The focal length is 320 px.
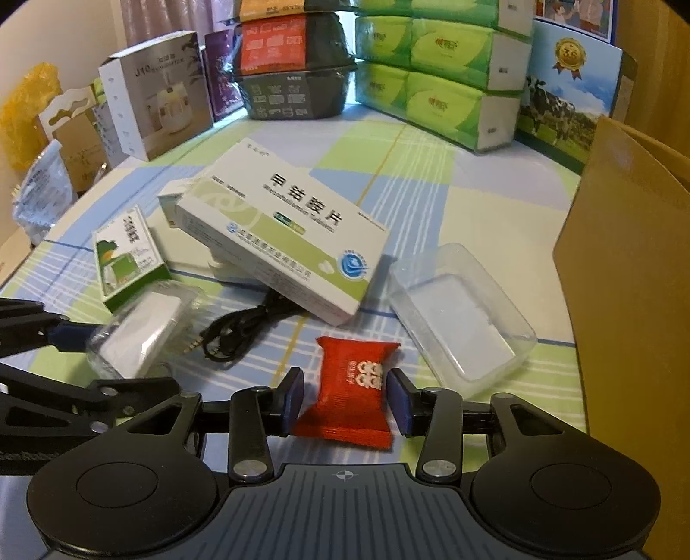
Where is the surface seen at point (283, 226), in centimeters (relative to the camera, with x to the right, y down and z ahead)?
(-3.5, -4.2, 18.1)

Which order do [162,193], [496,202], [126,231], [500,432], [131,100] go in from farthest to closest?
[131,100] > [496,202] > [162,193] > [126,231] > [500,432]

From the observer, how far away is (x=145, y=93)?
32.8cm

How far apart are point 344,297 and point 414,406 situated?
3.69 inches

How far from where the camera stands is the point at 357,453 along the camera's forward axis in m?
0.14

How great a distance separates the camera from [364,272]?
0.20 meters

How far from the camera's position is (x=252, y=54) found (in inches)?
14.15

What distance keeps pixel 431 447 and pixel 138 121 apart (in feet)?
1.68

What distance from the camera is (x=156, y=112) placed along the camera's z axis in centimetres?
36.0

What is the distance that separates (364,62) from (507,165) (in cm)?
29.0

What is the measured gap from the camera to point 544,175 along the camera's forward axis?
0.33 meters

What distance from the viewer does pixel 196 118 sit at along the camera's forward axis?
16.72 inches

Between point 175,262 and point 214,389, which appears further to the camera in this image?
point 175,262

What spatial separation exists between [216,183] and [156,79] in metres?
0.35

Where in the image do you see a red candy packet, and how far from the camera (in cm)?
(349, 388), 13.4 cm

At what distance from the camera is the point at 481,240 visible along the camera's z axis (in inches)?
9.72

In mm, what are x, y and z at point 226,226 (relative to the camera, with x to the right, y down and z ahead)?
(-64, -40, 166)

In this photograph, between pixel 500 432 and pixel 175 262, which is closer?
pixel 500 432
